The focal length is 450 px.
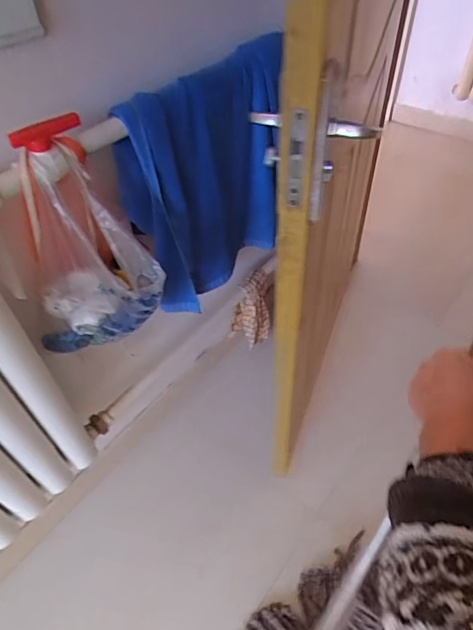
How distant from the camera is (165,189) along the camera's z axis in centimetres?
77.8

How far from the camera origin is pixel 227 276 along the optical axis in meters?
1.042

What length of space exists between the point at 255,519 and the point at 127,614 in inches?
17.03

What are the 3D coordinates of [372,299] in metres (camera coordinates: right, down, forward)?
(0.469, -0.053, 1.560)

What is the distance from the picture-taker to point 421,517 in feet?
1.049

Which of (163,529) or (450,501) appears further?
(163,529)

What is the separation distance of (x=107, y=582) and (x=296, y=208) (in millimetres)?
1134

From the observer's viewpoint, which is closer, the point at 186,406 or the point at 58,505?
the point at 58,505

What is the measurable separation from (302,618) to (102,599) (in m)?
0.538

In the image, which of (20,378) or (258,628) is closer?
(20,378)

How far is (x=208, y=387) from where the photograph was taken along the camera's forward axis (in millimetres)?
1383

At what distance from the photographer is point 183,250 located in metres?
0.882

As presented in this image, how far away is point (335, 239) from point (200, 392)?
2.002ft

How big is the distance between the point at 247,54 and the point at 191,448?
106.2 centimetres

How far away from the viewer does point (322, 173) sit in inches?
21.42

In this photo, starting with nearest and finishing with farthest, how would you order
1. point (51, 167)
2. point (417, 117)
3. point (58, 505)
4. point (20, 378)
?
1. point (51, 167)
2. point (20, 378)
3. point (58, 505)
4. point (417, 117)

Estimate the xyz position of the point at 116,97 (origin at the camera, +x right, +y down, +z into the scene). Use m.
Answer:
(-0.257, -0.466, 0.966)

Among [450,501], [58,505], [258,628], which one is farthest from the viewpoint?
[58,505]

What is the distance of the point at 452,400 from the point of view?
44.1 centimetres

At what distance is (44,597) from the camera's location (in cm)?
110.7

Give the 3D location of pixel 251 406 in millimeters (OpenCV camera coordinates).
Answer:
(49, 295, 1443)

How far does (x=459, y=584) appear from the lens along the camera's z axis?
0.277 meters

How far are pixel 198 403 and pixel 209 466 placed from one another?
0.663 feet
